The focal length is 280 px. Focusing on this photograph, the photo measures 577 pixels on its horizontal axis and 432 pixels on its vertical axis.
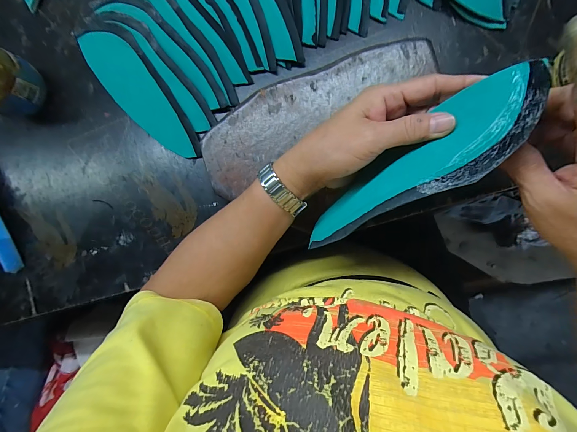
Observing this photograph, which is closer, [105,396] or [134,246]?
[105,396]

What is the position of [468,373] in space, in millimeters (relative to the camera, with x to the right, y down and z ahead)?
(116, 102, 178)

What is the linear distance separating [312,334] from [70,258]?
0.344 meters

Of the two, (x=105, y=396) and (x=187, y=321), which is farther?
(x=187, y=321)

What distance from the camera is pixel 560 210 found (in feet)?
0.631

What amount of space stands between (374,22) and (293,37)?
0.311ft

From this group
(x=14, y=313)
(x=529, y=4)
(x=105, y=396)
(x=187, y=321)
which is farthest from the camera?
(x=14, y=313)

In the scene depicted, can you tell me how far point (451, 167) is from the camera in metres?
0.190

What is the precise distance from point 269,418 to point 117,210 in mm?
309

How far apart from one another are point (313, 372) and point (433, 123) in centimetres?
18.8

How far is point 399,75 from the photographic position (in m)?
0.299

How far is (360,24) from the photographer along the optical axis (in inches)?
12.52

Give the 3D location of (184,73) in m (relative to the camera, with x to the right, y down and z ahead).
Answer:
(-0.122, -0.168, 0.325)

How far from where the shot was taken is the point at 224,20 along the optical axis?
12.58 inches

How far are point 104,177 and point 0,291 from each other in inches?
8.55

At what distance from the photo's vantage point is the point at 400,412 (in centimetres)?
15.9

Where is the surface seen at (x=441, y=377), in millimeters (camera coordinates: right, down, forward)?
(98, 103, 176)

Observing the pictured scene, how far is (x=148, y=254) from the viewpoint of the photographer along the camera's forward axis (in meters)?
0.346

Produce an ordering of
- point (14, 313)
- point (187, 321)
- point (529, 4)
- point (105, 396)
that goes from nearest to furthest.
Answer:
point (105, 396), point (187, 321), point (529, 4), point (14, 313)

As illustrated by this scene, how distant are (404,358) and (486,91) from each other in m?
0.191

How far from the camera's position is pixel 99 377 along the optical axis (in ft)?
0.616

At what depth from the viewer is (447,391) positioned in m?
0.169

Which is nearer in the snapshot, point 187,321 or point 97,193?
point 187,321
